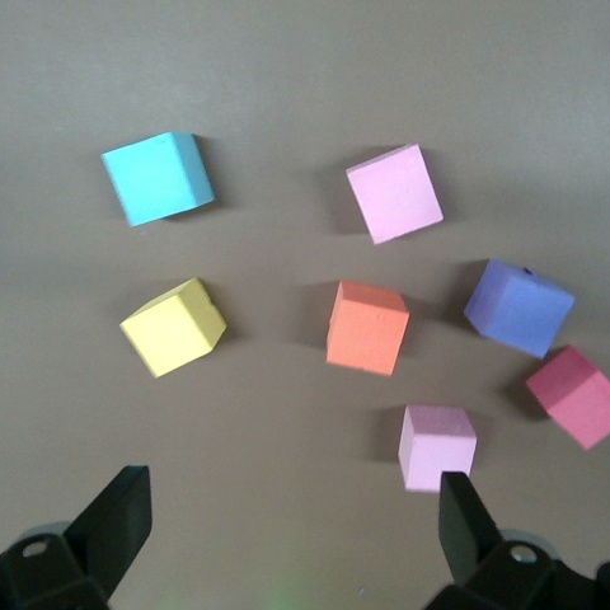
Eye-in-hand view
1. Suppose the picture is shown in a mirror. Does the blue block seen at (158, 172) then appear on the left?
no
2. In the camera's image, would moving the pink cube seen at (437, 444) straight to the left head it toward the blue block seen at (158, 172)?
yes
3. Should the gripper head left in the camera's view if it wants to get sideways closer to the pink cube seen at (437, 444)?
no
